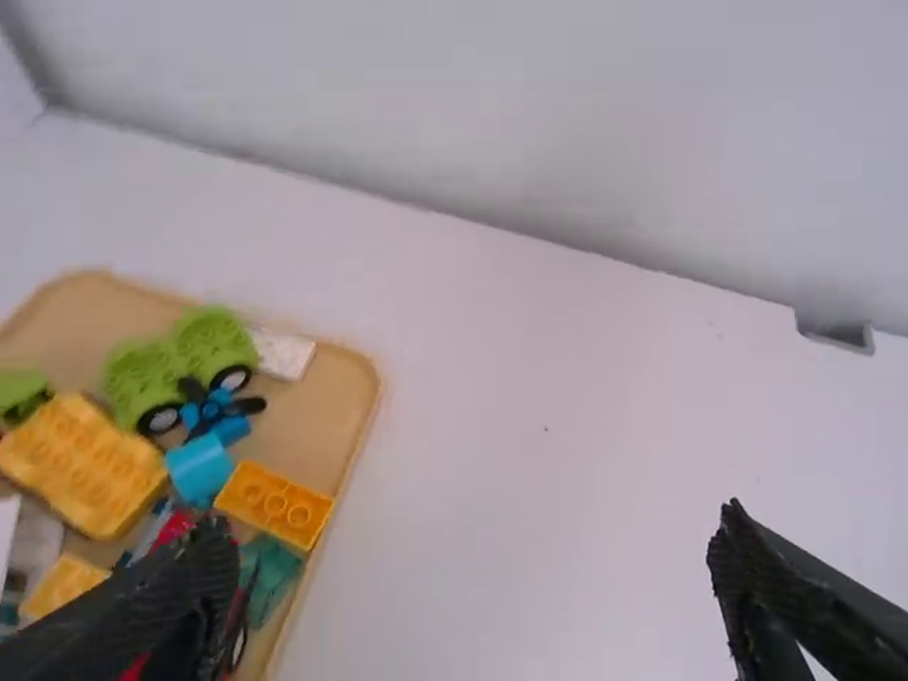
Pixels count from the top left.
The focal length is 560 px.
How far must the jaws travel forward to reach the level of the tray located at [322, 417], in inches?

About 9.9 in

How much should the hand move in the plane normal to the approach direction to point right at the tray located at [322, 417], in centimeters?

Left by 9.9 cm, then down by 14.0 cm

